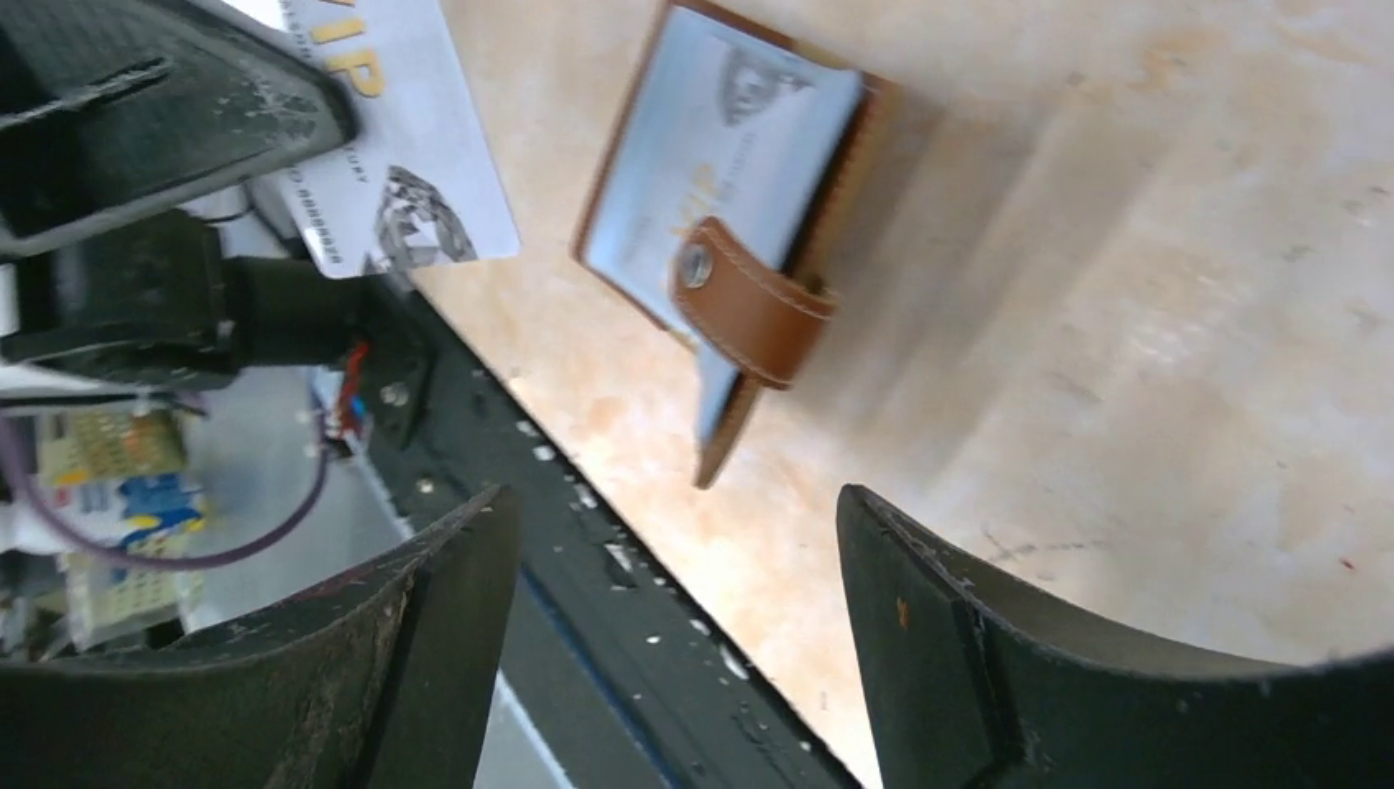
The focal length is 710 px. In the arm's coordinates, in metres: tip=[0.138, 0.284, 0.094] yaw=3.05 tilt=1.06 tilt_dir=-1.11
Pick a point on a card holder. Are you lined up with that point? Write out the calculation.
Card holder: pixel (742, 303)
Going straight down, the gripper lands at: (874, 464)
Gap right in the image ≈ 0.011 m, ignoring height (the point only appears left of the landing spot because of the viewpoint)
Gap up in the image ≈ 0.040 m
Image right, in the arm's axes = (cos(yaw), sin(yaw)) = (cos(3.05), sin(3.05)) = (-0.996, 0.091)
Image up, in the arm's axes = (-sin(yaw), cos(yaw)) = (-0.091, -0.996)
Move = gap right × image right + gap up × image up = 0.011 × (-0.996, 0.091) + 0.040 × (-0.091, -0.996) = (-0.015, -0.039) m
New position = tip + move = (0.138, 0.284) + (-0.015, -0.039) = (0.123, 0.245) m
Length of the move = √((-0.015)² + (-0.039)²) = 0.042 m
Lined up (within 0.02 m)? 0.042 ≥ 0.02, so no
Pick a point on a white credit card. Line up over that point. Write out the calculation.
White credit card: pixel (742, 110)
Going straight down, the gripper lands at: (874, 464)
Gap right in the image ≈ -0.038 m
Gap up in the image ≈ 0.108 m
Image right, in the arm's axes = (cos(yaw), sin(yaw)) = (cos(3.05), sin(3.05)) = (-0.996, 0.091)
Image up, in the arm's axes = (-sin(yaw), cos(yaw)) = (-0.091, -0.996)
Move = gap right × image right + gap up × image up = -0.038 × (-0.996, 0.091) + 0.108 × (-0.091, -0.996) = (0.028, -0.111) m
New position = tip + move = (0.138, 0.284) + (0.028, -0.111) = (0.166, 0.173) m
Length of the move = √(0.028² + (-0.111)²) = 0.114 m
Lined up before the move (within 0.02 m)? 0.114 ≥ 0.02, so no
